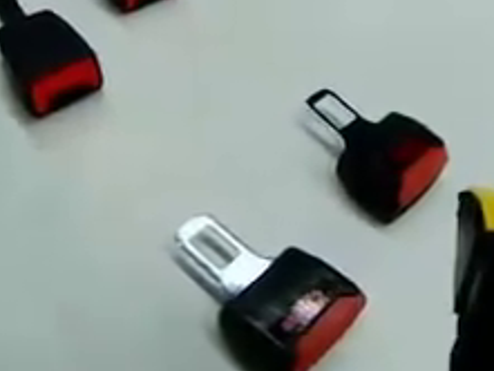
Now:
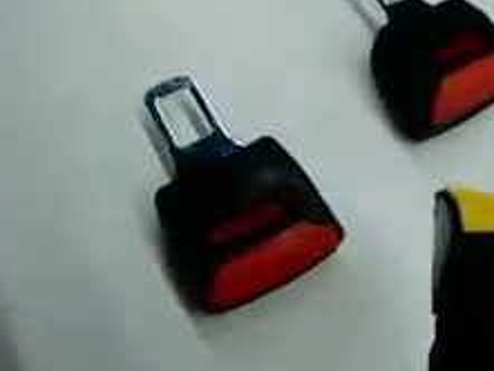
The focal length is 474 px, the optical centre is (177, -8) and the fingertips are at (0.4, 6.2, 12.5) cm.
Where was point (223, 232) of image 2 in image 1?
[290, 321]
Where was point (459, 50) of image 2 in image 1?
[408, 150]
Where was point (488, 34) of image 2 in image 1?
[423, 135]
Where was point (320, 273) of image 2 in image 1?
[352, 332]
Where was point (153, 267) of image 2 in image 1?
[226, 365]
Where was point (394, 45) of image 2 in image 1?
[355, 158]
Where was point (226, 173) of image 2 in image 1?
[271, 279]
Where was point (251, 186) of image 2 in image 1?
[294, 283]
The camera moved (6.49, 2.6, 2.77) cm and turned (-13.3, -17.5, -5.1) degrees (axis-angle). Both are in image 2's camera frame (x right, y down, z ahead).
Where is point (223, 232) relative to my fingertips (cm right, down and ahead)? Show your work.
Match in image 1: (290, 321)
Lens distortion: too large to triangulate
Depth ~ 12.2 cm
Right of the camera ~ 1.3 cm
Down from the camera ~ 6.8 cm
From the fingertips = (right, down, depth) - fingertips = (1.3, 6.8, 12.2) - (0.4, 6.2, 12.5) = (0.9, 0.6, -0.3) cm
Between the fingers? yes
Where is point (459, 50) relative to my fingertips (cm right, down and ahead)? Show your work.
Match in image 1: (408, 150)
Lens distortion: large, but it mostly cancels out here
Without the rotation = (408, 150) rotated by (13.3, 17.5, 5.1) degrees = (589, 85)
Disparity in x = 589 - 459 = 130 px
Pixels from centre = 589 - 177 = 412 px
Depth = (focal length * move right - pixels from centre * move ahead) / disparity = (474 * 6.49 - 412 * 2.77) / 130 = (3076.26 - 1141.24) / 130 = 1935.02 / 130 = 14.9 cm
Right of the camera ~ 10.2 cm
Down from the camera ~ 2.1 cm
From the fingertips = (right, down, depth) - fingertips = (10.2, 2.1, 14.9) - (0.4, 6.2, 12.5) = (9.8, -4.1, 2.4) cm
Between the fingers? no
